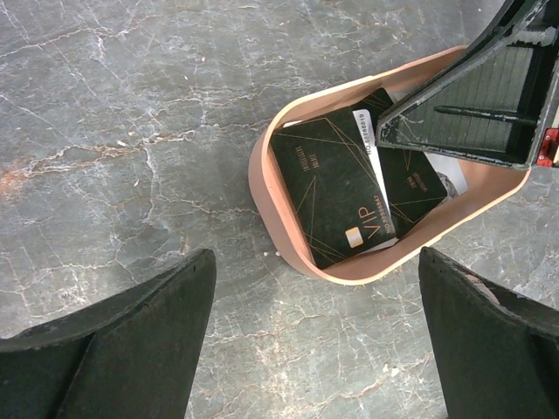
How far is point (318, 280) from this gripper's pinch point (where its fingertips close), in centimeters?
8.5

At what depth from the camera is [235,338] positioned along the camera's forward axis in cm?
21.1

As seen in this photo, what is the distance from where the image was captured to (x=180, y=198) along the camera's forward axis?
8.30 inches

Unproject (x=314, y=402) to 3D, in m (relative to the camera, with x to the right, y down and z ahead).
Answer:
(0.021, 0.114, 0.220)

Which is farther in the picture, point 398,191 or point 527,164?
point 398,191

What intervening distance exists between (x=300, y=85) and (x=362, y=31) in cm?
6.7

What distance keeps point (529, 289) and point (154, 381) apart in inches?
11.70

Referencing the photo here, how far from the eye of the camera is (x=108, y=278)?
0.197 metres

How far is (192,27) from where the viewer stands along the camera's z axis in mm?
223

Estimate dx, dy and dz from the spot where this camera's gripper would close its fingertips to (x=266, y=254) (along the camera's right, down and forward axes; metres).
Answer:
(-0.021, 0.007, 0.073)

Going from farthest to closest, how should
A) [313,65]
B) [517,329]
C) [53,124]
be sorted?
[313,65] → [53,124] → [517,329]

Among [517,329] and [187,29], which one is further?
[187,29]

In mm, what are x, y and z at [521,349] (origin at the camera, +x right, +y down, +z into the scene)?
(47, 27, 68)

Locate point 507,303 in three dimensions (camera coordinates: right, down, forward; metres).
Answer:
(0.054, 0.022, 0.084)

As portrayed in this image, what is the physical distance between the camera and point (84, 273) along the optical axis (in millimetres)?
194

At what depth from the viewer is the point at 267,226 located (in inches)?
8.25

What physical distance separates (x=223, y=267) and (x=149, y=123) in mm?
87

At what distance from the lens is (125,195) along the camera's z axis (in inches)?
8.00

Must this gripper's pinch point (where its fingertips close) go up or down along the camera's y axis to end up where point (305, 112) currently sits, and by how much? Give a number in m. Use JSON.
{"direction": "up", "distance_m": 0.075}

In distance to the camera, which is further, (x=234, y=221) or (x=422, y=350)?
(x=422, y=350)

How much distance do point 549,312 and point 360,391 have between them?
0.176m

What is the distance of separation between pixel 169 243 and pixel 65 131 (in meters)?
0.074

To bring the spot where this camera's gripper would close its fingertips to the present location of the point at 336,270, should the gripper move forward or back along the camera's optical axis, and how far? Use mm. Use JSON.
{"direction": "forward", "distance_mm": 67}

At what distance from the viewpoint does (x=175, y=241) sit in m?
0.208

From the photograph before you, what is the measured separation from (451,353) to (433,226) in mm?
133

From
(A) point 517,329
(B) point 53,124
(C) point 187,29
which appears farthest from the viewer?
(C) point 187,29

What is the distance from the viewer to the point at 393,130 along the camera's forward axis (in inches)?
8.02
